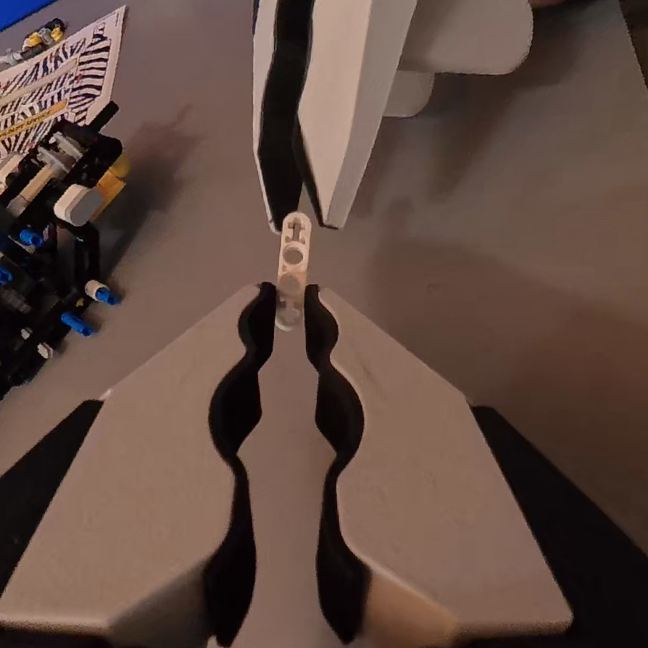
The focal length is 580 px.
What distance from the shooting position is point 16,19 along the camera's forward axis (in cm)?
42.1

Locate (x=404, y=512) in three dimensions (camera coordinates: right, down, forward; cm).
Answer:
(1.0, 2.5, 7.7)

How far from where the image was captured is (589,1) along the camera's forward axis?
0.217m

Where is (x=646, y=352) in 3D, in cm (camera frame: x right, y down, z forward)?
(8.1, 0.8, 15.2)

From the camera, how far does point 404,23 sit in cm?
13.3

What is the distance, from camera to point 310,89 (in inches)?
5.58

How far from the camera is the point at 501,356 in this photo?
16.6cm

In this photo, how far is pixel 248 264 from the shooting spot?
22.1 cm

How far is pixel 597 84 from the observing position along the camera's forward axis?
0.651ft

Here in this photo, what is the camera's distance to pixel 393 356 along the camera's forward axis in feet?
0.357

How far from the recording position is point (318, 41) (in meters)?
0.140
